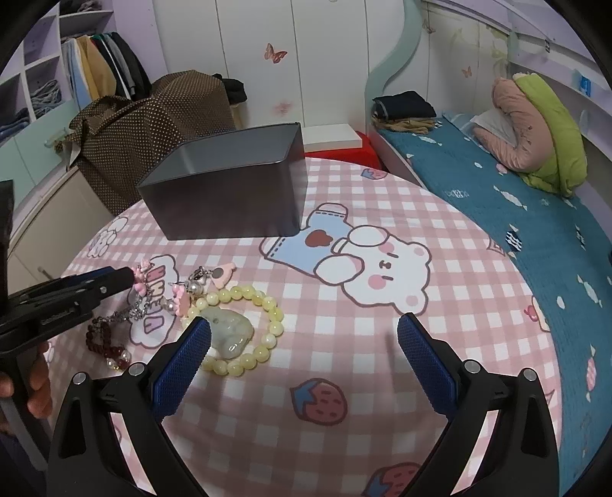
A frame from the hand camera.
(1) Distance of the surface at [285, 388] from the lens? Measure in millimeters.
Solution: 119 mm
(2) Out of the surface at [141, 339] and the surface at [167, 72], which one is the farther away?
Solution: The surface at [167, 72]
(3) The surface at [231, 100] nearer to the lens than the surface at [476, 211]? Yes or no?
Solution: No
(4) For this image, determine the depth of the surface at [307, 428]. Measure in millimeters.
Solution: 101 mm
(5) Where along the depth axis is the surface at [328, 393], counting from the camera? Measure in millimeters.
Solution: 114 mm
